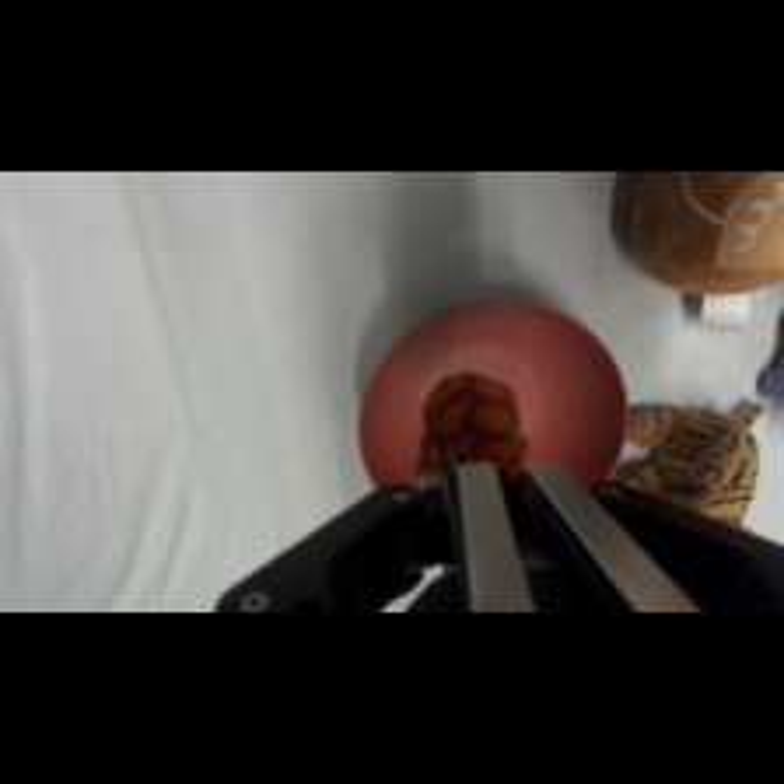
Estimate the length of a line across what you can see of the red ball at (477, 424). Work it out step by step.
Actual size ≈ 3.2 cm
Endpoints: (426, 422), (521, 426)
Apparent size = √((521 - 426)² + (426 - 422)²) = 95 px
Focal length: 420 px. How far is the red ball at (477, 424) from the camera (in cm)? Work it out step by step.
Depth = focal length · actual size / apparent size = 420 · 3.2 / 95 = 14.1 cm
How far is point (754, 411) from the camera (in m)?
0.327
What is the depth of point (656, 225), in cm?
24.7
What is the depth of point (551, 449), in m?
0.327
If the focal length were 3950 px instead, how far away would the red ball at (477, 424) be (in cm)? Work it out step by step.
Depth = focal length · actual size / apparent size = 3950 · 3.2 / 95 = 133.1 cm
